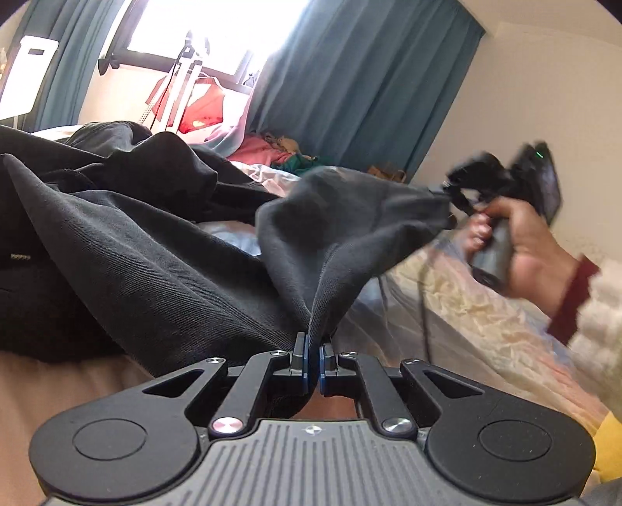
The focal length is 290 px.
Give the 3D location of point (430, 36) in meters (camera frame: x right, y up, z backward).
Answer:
(0.895, 1.823, -1.546)

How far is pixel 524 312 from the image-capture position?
2.584ft

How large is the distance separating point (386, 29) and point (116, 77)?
5.890ft

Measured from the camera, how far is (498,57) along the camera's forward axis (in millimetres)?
1494

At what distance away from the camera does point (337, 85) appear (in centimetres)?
163.2

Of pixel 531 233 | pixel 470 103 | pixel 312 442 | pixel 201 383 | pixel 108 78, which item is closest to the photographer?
pixel 312 442

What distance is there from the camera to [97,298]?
0.424ft

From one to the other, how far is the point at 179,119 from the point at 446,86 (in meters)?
2.037

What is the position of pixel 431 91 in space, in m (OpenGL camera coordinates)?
(0.935, 1.448, -1.851)

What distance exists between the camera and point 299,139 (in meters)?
1.774

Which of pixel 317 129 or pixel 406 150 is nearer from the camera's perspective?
pixel 317 129

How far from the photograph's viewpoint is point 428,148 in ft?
7.015

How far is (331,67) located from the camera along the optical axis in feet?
5.022

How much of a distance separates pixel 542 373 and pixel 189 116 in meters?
1.677

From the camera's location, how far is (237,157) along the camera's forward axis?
136.0 cm

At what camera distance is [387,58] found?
1.583m

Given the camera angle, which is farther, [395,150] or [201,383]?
[395,150]

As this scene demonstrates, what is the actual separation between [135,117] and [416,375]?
1.871 m

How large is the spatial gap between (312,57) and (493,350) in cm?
183.2

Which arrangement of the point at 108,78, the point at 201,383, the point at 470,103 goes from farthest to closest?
the point at 470,103 > the point at 108,78 > the point at 201,383

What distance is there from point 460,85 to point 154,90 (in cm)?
227.8

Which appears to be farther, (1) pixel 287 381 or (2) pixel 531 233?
(2) pixel 531 233

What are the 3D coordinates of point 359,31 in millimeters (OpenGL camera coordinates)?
(299, 1607, -1424)
